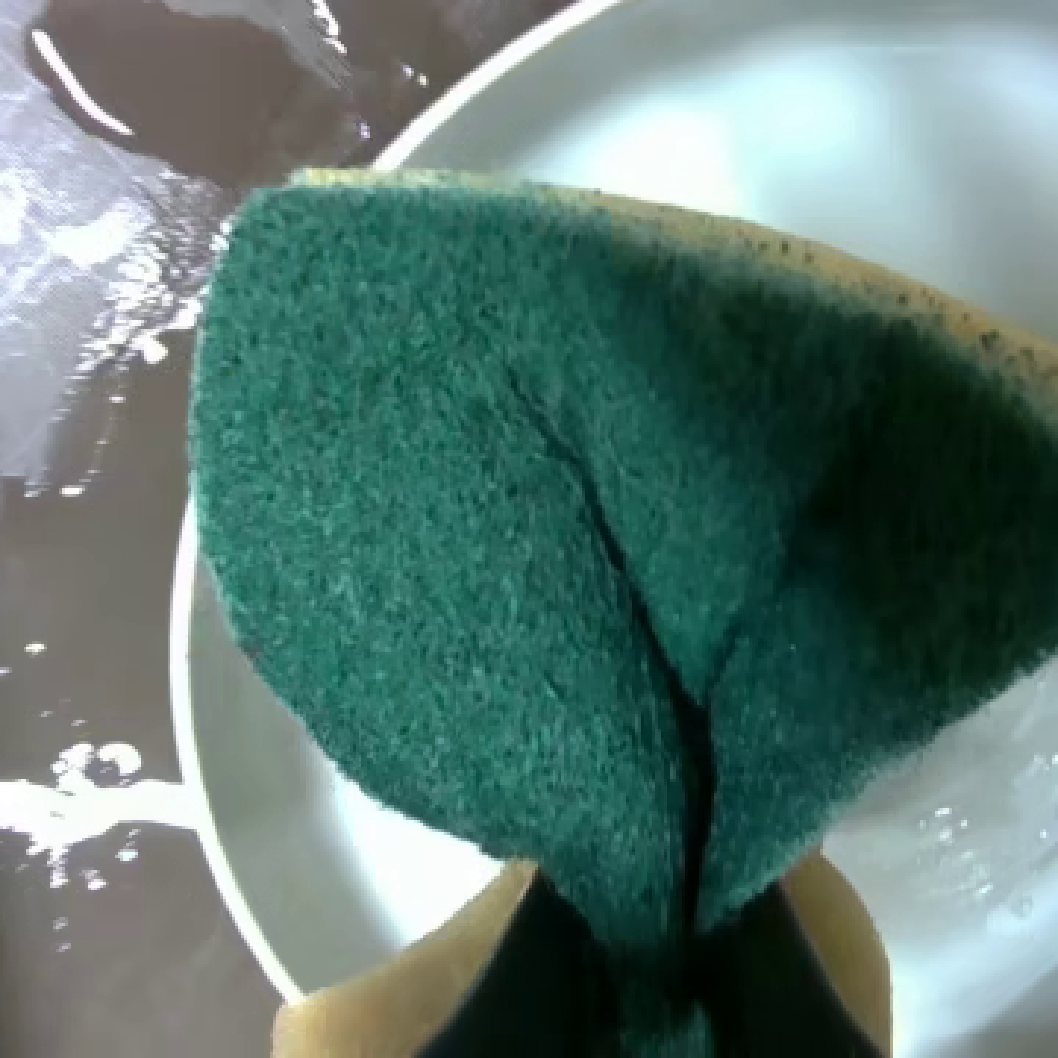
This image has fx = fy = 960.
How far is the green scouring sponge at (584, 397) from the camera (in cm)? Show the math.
Physical span ≈ 5.5 cm
Endpoints: (372, 174), (915, 744)
Apparent span = √((915 - 372)² + (744 - 174)²) = 787 px
Depth = focal length × physical span / apparent span = 960 × 5.5 / 787 = 6.7 cm
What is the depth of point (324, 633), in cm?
7.1
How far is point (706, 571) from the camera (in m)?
0.066
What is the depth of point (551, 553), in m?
0.067
